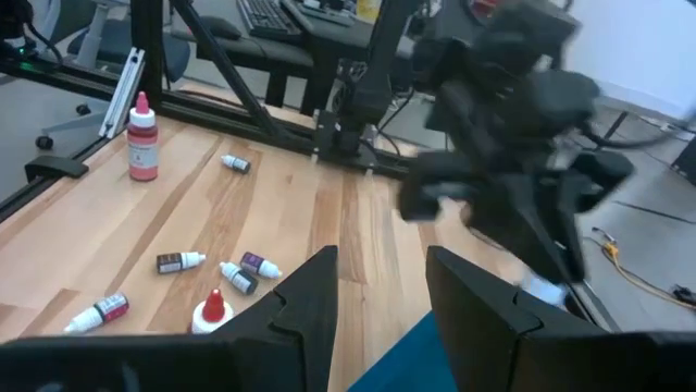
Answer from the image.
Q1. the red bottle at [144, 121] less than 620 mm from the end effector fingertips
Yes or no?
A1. Yes

